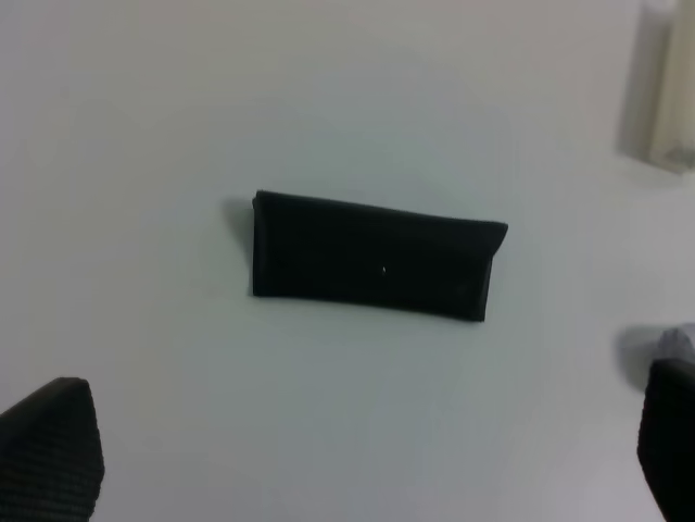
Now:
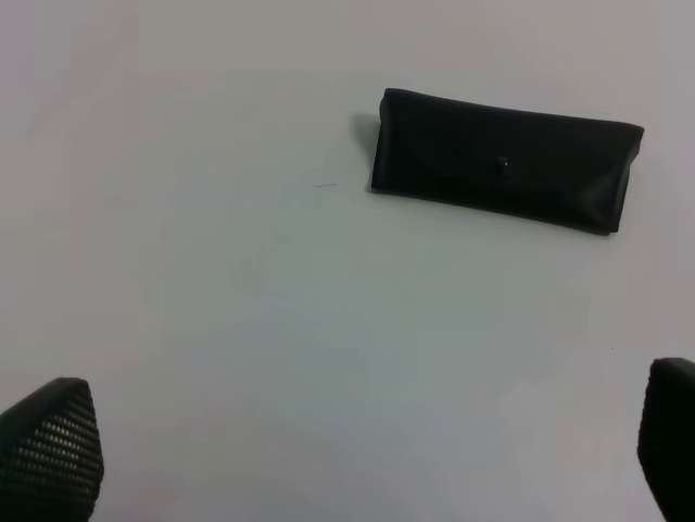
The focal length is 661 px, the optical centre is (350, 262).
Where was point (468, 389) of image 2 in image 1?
[361, 501]
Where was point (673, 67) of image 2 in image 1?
[534, 118]
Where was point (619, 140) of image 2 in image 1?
[486, 239]
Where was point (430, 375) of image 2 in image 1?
[327, 493]
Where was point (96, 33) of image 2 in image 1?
out of view
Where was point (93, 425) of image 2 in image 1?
on the gripper
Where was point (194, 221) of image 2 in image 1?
[67, 352]
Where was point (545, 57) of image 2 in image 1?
[414, 112]
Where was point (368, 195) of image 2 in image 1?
[251, 298]
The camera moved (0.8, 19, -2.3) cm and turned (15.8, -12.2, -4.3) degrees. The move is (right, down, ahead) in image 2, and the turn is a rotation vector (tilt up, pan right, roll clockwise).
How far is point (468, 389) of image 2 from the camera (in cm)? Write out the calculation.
In image 1: (361, 501)
Lens distortion: small
With the camera's turn undone = (361, 501) rotated by (-15.8, 12.2, 4.3) degrees = (489, 753)
Shift in y = 753 − 389 = 364 px
Pixels from centre = 753 − 262 = 491 px
Depth = (focal length × move down − pixels from centre × move ahead) ÷ shift = (661 × 19 − 491 × (-2.3)) ÷ 364 = (12559 − (-1129.3)) ÷ 364 = 13688.3 ÷ 364 = 37.6 cm
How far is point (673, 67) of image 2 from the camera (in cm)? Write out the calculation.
In image 1: (534, 118)
Lens distortion: small
With the camera's turn undone = (534, 118) rotated by (-15.8, 12.2, 4.3) degrees = (697, 319)
Shift in y = 319 − 67 = 252 px
Pixels from centre = 319 − 262 = 57 px
Depth = (focal length × move down − pixels from centre × move ahead) ÷ shift = (661 × 19 − 57 × (-2.3)) ÷ 252 = (12559 − (-131.1)) ÷ 252 = 12690.1 ÷ 252 = 50.4 cm
